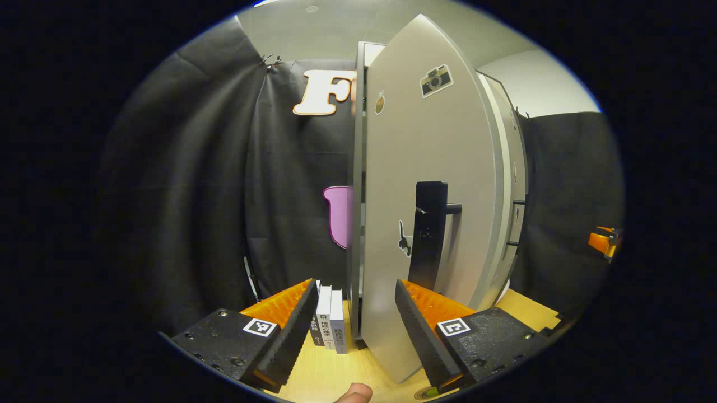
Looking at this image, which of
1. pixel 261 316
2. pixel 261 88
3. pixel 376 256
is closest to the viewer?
pixel 261 316

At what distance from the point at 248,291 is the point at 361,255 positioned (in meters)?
0.550

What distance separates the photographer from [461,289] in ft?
0.399

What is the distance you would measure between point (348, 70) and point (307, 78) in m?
0.200

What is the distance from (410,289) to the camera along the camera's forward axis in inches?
4.47

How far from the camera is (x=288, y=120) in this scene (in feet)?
2.047

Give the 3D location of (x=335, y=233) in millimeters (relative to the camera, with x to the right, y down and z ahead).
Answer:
(-87, 130, 701)

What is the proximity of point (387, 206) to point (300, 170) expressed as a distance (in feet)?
1.674

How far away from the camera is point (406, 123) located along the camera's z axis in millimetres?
195

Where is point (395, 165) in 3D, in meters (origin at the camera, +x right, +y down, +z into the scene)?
(0.050, -0.057, 0.223)

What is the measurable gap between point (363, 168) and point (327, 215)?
428mm

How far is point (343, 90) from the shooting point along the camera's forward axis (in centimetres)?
62.2

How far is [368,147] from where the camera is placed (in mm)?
294

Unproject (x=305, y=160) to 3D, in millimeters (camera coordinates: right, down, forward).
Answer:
(-202, -192, 656)

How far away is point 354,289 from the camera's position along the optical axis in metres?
0.329

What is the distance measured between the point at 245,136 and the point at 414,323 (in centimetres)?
76.1

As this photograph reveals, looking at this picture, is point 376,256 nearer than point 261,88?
Yes

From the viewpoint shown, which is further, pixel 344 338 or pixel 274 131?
pixel 274 131

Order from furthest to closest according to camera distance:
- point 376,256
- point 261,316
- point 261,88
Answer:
point 261,88 → point 376,256 → point 261,316

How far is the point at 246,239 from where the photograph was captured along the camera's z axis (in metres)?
0.585

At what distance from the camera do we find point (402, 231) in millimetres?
214

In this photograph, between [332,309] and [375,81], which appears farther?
[332,309]

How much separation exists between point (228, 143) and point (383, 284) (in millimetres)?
642
